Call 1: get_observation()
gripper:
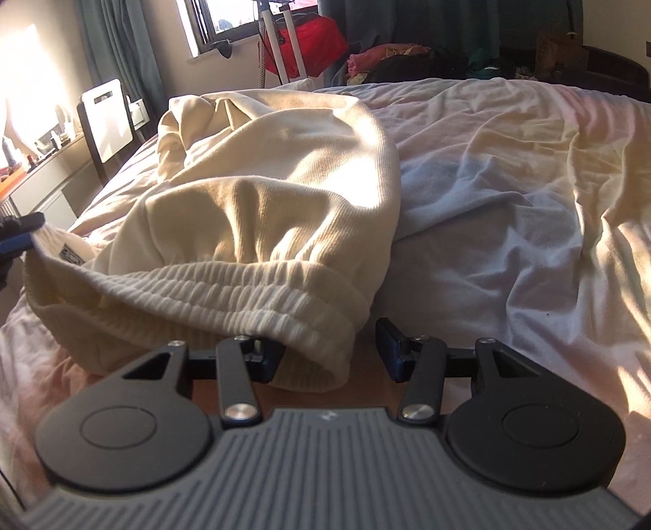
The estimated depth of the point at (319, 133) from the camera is 24.8 centimeters.
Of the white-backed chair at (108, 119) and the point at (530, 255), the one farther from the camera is the white-backed chair at (108, 119).
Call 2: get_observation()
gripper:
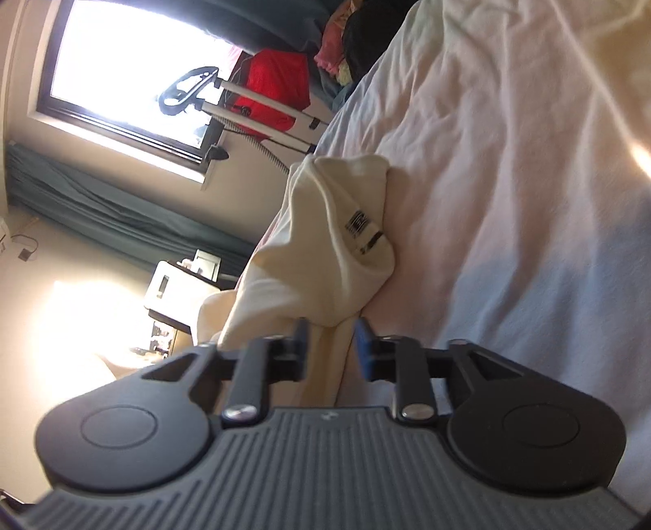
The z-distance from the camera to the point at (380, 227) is 25.2 centimeters.
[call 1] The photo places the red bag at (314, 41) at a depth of 105.8 centimeters.
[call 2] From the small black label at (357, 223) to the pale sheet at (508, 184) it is 10.3 centimeters.
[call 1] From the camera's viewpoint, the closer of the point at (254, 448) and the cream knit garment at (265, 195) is the point at (254, 448).
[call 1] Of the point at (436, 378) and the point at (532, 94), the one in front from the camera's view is the point at (436, 378).
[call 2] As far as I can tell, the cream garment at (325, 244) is 19.8 centimeters from the camera.
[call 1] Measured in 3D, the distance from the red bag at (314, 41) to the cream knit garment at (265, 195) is 126.3 centimeters.
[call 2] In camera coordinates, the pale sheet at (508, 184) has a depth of 14.9 centimeters.
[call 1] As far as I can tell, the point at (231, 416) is 5.5 centimeters from the camera.
